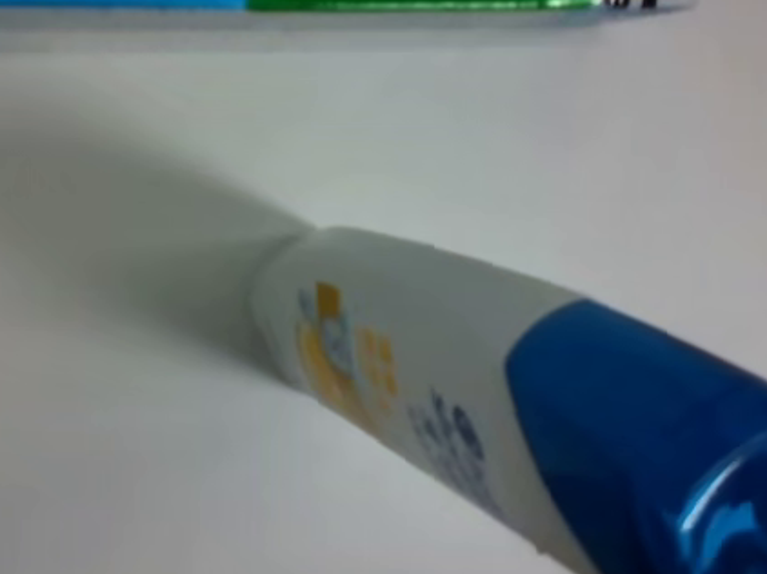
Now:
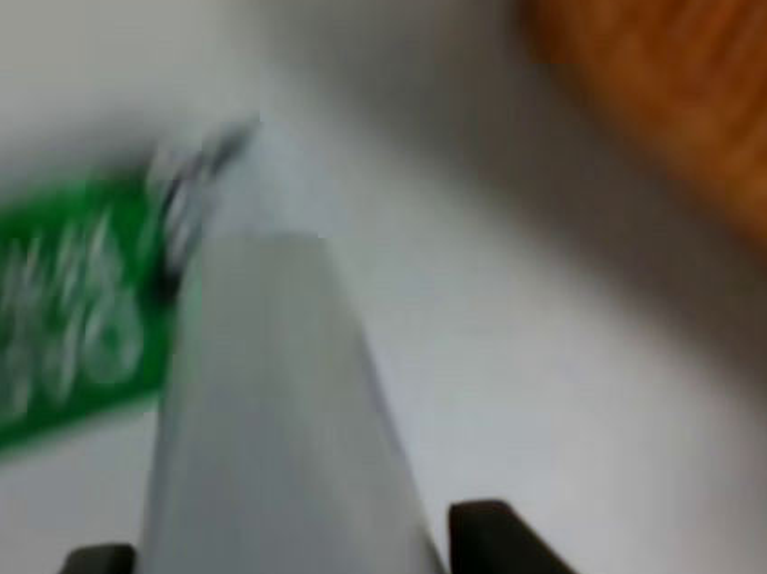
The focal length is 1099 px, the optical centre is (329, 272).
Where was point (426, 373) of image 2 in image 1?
[684, 166]
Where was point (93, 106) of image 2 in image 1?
out of view
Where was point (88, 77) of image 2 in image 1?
out of view
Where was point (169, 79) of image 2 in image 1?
out of view
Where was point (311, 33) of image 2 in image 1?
out of view
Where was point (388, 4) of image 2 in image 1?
out of view
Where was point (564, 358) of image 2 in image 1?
out of view
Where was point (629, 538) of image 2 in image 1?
out of view
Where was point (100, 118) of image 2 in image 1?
out of view
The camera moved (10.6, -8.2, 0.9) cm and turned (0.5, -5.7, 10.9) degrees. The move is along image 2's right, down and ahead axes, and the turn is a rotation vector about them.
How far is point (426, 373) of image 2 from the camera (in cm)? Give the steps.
Match in image 1: (684, 166)
Lens distortion: small
Corrected for the turn = (684, 166) rotated by (-0.5, 5.7, -10.9) degrees = (781, 94)
Parallax in x = 781 − 426 = 355 px
Pixels from centre = 781 − 329 = 452 px
Depth = (focal length × move right − pixels from centre × move ahead) ÷ parallax = (1099 × 10.6 − 452 × 0.9) ÷ 355 = (11649.4 − 406.8) ÷ 355 = 11242.6 ÷ 355 = 31.7 cm
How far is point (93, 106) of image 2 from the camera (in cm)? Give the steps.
Match in image 1: out of view, so can't triangulate
Estimated depth ≈ 24.5 cm
